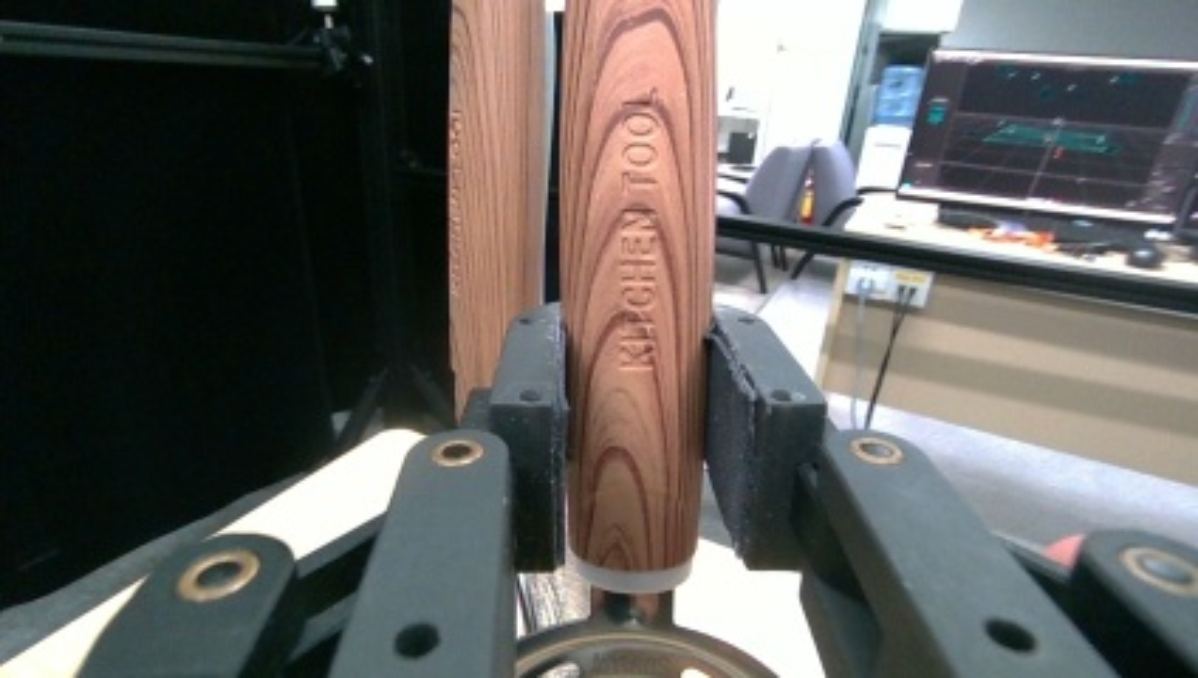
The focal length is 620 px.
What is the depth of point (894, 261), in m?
1.018
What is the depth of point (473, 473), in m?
0.067
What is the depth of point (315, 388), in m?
1.412
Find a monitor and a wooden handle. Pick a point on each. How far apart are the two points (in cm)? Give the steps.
Monitor: at (1058, 134), depth ≈ 141.9 cm
Wooden handle: at (637, 94), depth ≈ 8.8 cm
Offset in the image plane ≈ 115.6 cm
Depth offset = 141.9 - 8.8 = 133.1 cm
Distance = √(offset in the image plane² + depth offset²) = √(115.6² + 133.1²) = 176.3 cm
